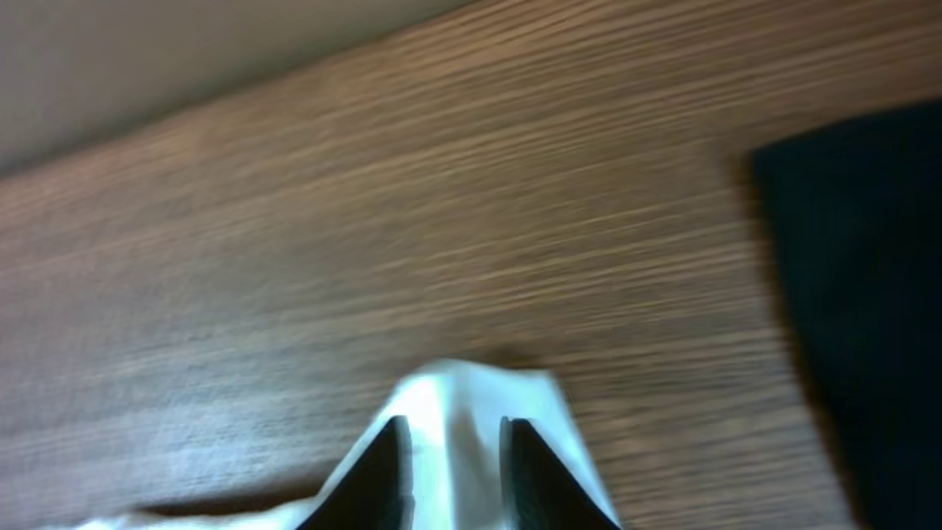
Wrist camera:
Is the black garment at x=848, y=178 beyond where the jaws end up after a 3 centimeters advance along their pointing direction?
yes

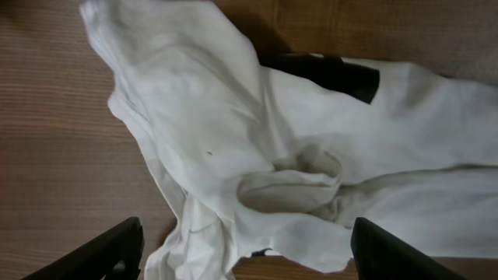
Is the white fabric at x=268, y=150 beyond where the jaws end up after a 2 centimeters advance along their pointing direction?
yes

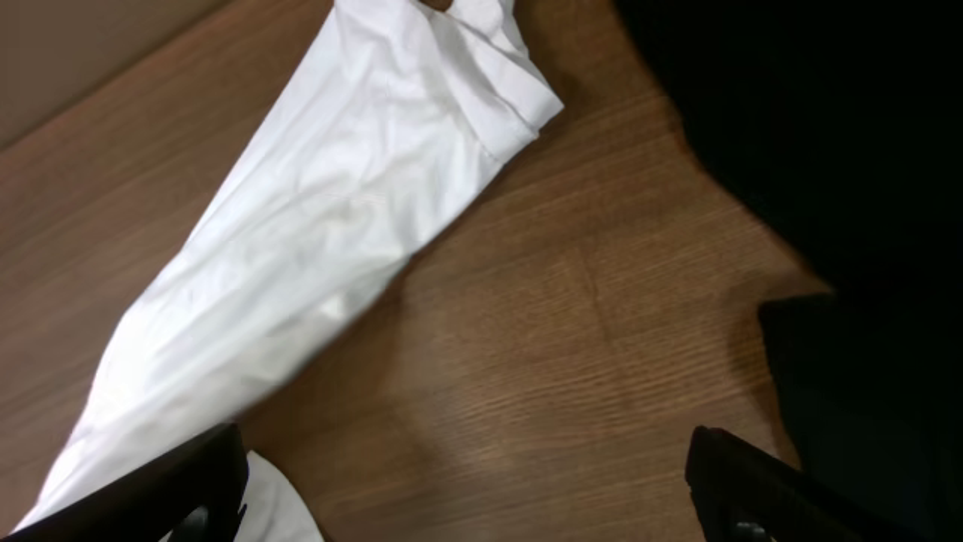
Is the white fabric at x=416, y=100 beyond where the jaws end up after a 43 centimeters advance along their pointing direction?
no

